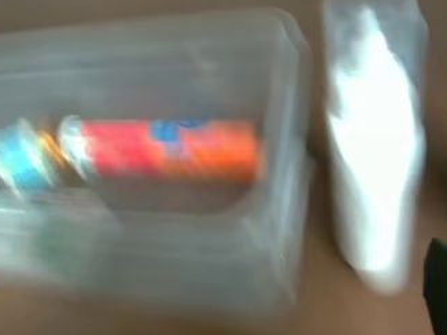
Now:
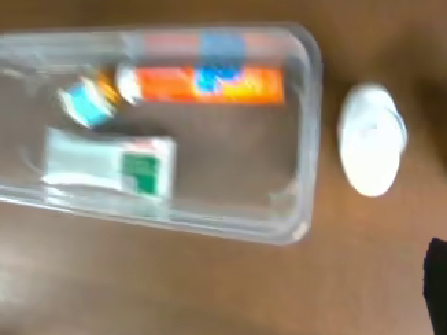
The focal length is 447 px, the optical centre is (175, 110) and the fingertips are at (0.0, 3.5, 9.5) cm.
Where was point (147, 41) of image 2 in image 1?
[105, 71]
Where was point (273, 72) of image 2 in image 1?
[247, 126]
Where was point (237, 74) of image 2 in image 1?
[205, 126]
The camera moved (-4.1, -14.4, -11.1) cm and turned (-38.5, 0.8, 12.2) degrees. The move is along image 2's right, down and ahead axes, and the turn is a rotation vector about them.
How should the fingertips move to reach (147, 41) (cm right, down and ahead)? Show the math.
Match in image 1: (105, 71)
Lens distortion: small
Corrected for the turn = (105, 71) rotated by (38.5, -0.8, -12.2) degrees = (23, -284)
Parallax in y = -284 - 41 = -325 px
Pixels from centre = -284 - 110 = -394 px
Depth = (focal length × move down - pixels from centre × move ahead) / parallax = (447 × (-14.4) - (-394) × (-11.1)) / (-325) = (-6436.8 - 4373.4) / (-325) = -10810.2 / (-325) = 33.3 cm
Right of the camera = (x - centre x) × depth / focal length = (147 - 175) × 33.3 / 447 = -2.1 cm
Down from the camera = (y - centre y) × depth / focal length = (41 - 110) × 33.3 / 447 = -5.1 cm
From the fingertips = (right, down, depth) - fingertips = (-2.1, -5.1, 33.3) - (0.0, 3.5, 9.5) = (-2.1, -8.6, 23.8) cm
Between the fingers? no
